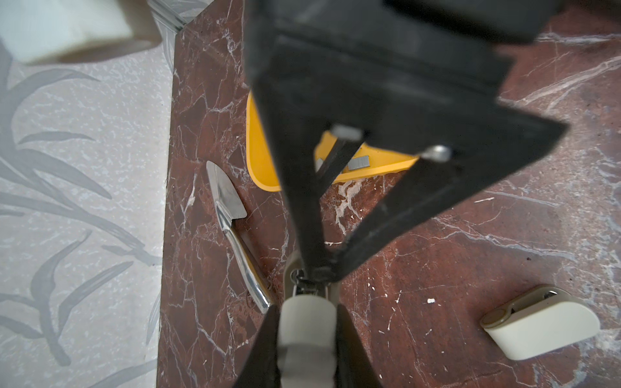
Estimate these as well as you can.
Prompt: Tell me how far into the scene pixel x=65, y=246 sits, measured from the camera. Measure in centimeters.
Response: 39.5 centimeters.

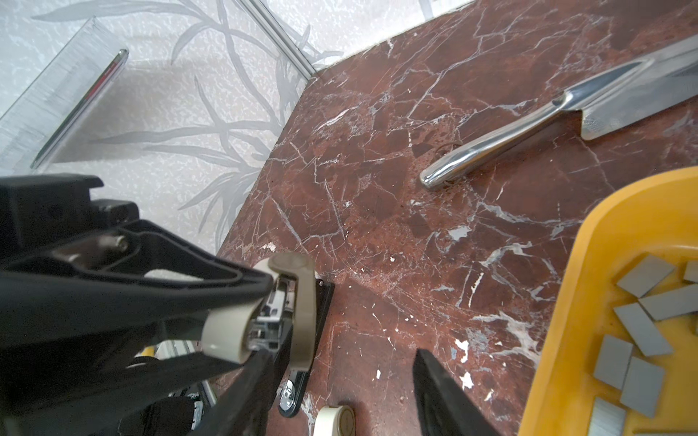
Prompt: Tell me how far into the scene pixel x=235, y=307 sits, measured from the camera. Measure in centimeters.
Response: 9.8 centimeters.

